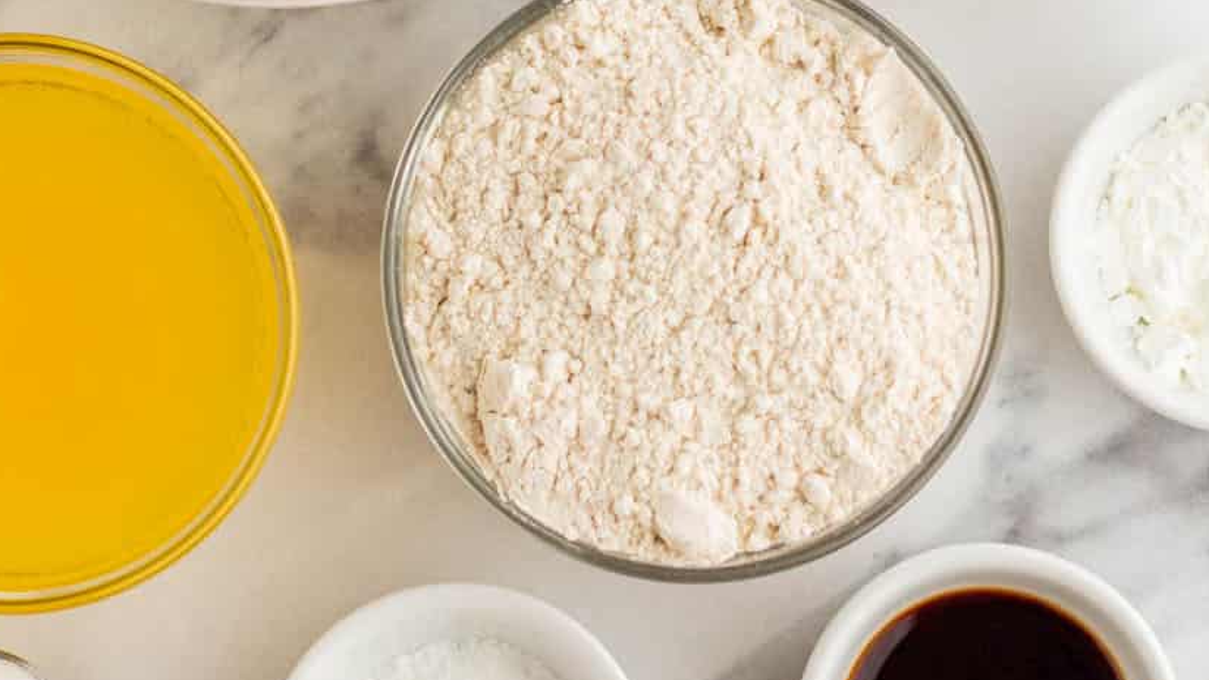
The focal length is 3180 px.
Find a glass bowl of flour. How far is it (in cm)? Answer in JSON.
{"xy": [693, 268], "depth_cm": 56.6}
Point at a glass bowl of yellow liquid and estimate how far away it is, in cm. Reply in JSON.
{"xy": [11, 322], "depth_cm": 57.4}
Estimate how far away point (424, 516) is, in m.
0.61
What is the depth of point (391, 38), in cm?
61.3
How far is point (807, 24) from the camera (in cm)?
59.0
